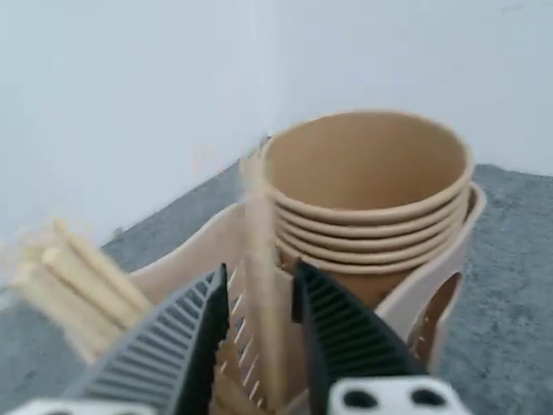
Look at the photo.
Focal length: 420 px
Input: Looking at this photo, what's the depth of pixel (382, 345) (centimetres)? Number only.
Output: 9
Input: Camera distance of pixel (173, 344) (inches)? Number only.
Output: 4
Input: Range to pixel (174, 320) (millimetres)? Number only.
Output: 100
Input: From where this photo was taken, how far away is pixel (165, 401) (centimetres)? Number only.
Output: 8
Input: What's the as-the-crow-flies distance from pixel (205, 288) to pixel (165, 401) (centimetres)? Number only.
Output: 4
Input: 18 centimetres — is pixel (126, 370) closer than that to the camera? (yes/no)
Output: Yes.
